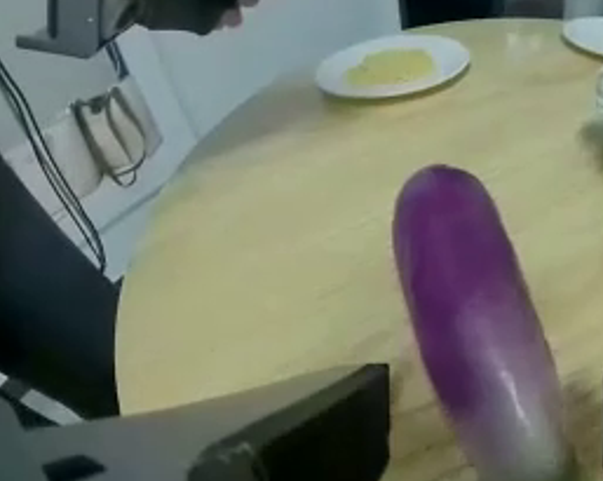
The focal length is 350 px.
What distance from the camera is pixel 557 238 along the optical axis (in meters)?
0.14

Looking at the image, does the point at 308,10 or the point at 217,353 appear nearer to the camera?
the point at 217,353

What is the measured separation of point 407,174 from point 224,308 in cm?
12.8

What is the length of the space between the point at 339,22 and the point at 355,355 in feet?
4.71

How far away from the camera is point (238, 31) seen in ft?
3.80

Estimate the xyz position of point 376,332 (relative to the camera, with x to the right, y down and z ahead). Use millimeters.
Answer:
(30, 40, 153)

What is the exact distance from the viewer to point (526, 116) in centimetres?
21.2

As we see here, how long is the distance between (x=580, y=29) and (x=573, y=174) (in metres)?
0.28

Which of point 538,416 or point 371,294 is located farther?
point 371,294

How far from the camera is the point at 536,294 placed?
0.425 feet

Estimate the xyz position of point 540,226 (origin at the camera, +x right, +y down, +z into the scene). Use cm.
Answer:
(11.6, -0.5, 15.0)

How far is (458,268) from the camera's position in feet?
0.34

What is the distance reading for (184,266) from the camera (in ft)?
0.76

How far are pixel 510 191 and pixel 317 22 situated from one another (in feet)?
4.36

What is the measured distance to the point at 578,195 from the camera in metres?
0.15

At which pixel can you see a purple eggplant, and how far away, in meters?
(468, 308), 0.092 meters

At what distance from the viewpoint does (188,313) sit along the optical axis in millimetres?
204

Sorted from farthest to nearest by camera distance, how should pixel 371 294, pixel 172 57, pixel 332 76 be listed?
pixel 172 57
pixel 332 76
pixel 371 294
